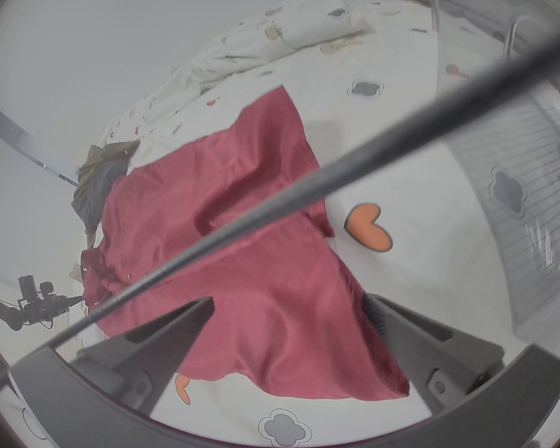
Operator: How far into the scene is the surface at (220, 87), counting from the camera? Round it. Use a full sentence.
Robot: The photo places the surface at (220, 87) at a depth of 37 cm.
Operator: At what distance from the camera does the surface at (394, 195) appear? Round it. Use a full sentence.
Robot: The distance from the camera to the surface at (394, 195) is 12 cm.
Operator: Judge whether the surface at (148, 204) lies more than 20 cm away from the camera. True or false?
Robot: true
